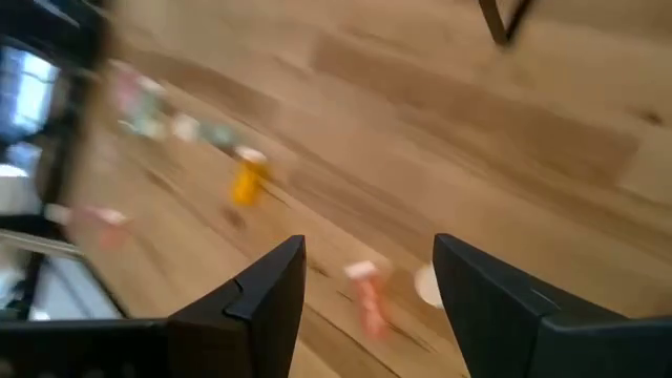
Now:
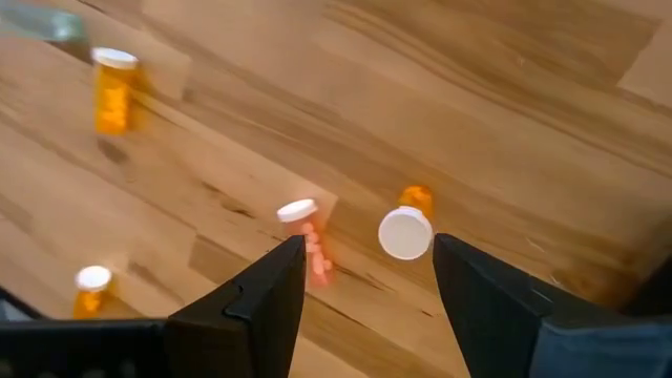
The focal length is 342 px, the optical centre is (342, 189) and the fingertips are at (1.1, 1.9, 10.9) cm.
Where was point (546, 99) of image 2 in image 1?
[558, 193]
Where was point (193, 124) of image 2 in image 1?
[296, 203]
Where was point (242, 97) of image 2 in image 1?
[331, 183]
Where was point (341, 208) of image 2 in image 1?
[399, 274]
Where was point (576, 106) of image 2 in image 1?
[584, 199]
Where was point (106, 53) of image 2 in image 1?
[248, 152]
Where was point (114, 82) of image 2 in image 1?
[249, 172]
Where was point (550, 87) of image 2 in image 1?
[561, 185]
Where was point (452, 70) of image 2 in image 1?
[484, 171]
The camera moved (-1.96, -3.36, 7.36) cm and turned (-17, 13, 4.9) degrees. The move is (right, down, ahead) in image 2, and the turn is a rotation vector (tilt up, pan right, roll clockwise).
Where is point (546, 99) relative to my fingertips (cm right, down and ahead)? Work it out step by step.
In image 1: (558, 193)
Lens distortion: small
Corrected for the turn = (558, 193) rotated by (17, -13, -4.9) degrees = (464, 79)
Parallax in x = 464 - 546 = -82 px
Pixels from centre = 464 - 342 = 122 px
Depth = (focal length · move right - pixels from centre · move ahead) / parallax = (342 · (-1.96) - 122 · 7.36) / (-82) = (-670.32 - 897.92) / (-82) = -1568.24 / (-82) = 19.1 cm
Right of the camera = (x - centre x) · depth / focal length = (546 - 342) · 19.1 / 342 = 11.4 cm
Down from the camera = (y - centre y) · depth / focal length = (99 - 189) · 19.1 / 342 = -5.0 cm
Offset = (right, down, depth) - fingertips = (11.4, -5.0, 19.1) - (1.1, 1.9, 10.9) = (10.3, -6.9, 8.2) cm
Between the fingers? no
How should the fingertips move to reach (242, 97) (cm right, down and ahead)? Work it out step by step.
In image 1: (331, 183)
Lens distortion: small, but there's too little parallax to triangulate reliably
Depth by eye ≈ 24.9 cm
Right of the camera = (x - centre x) · depth / focal length = (242 - 342) · 24.9 / 342 = -7.3 cm
Down from the camera = (y - centre y) · depth / focal length = (97 - 189) · 24.9 / 342 = -6.7 cm
Offset = (right, down, depth) - fingertips = (-7.3, -6.7, 24.9) - (1.1, 1.9, 10.9) = (-8.4, -8.6, 14.0) cm
Between the fingers? no
